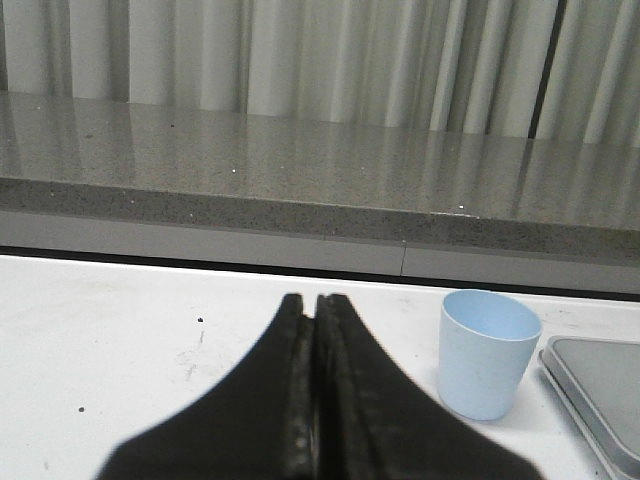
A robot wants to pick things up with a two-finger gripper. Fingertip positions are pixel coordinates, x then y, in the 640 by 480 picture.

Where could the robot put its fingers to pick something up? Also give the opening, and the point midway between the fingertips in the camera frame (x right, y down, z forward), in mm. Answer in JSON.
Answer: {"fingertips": [[428, 328], [544, 362]], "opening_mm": 90, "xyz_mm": [131, 102, 398]}

